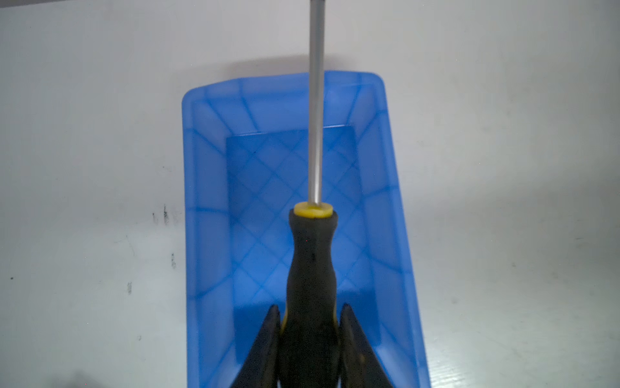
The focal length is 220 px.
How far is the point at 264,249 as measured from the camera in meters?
0.18

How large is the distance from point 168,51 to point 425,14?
0.852 ft

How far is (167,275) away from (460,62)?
12.89 inches

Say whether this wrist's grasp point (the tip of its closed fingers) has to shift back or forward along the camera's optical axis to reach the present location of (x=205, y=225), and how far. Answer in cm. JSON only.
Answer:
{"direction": "forward", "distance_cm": 4.6}

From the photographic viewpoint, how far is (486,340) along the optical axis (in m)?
0.18

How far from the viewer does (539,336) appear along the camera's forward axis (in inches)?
7.09

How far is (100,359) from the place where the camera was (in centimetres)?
17.3

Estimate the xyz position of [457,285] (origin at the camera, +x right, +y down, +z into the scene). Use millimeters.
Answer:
(127, 76, 185)

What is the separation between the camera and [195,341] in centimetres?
12.1

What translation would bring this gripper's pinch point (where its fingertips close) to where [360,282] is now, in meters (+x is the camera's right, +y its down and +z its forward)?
(0.044, 0.021, 0.086)

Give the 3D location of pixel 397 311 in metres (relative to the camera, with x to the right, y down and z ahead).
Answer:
(0.057, 0.074, 0.141)

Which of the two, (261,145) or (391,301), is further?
(261,145)

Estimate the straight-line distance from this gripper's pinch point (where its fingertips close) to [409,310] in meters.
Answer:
0.07

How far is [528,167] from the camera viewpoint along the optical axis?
0.656 feet

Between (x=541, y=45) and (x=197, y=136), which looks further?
(x=541, y=45)

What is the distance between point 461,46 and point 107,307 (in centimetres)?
39.2

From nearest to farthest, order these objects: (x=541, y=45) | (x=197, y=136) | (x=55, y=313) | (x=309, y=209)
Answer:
(x=309, y=209) < (x=197, y=136) < (x=55, y=313) < (x=541, y=45)

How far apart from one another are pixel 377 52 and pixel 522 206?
0.19 metres

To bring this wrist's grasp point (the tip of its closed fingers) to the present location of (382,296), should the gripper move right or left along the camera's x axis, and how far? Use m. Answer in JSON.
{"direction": "right", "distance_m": 0.057}

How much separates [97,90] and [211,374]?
9.77 inches

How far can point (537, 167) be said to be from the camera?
0.20 metres

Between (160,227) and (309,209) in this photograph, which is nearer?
(309,209)

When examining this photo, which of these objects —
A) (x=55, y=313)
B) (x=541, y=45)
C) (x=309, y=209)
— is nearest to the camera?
(x=309, y=209)

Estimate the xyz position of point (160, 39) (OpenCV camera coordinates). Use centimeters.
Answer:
(-14.5, -13.7, 21.3)

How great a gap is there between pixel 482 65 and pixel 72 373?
43.9cm

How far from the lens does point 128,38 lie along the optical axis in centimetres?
21.3

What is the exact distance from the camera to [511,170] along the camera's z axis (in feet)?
0.66
